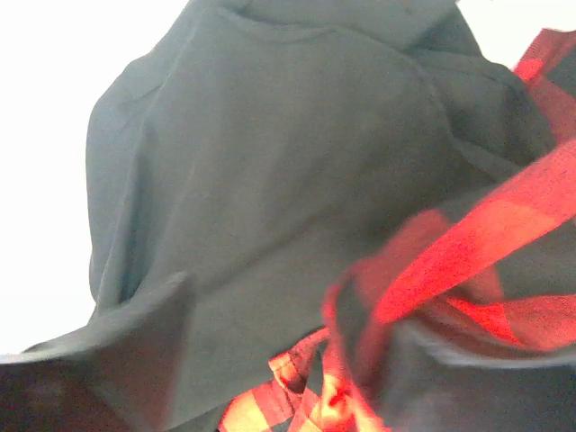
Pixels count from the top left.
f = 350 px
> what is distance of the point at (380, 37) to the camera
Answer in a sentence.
Seen from the camera, the point at (380, 37) lies at a depth of 16.9 centimeters.
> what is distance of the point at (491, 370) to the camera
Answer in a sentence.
Seen from the camera, the point at (491, 370) lies at a depth of 6.4 centimeters.
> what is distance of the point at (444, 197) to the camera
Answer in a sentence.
Seen from the camera, the point at (444, 197) lies at a depth of 18.5 centimeters.
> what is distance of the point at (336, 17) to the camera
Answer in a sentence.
Seen from the camera, the point at (336, 17) lies at a depth of 17.3 centimeters.
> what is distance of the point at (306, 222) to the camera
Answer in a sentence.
Seen from the camera, the point at (306, 222) lies at a depth of 20.1 centimeters.
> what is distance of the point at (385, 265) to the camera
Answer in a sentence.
Seen from the camera, the point at (385, 265) lies at a depth of 11.3 centimeters.
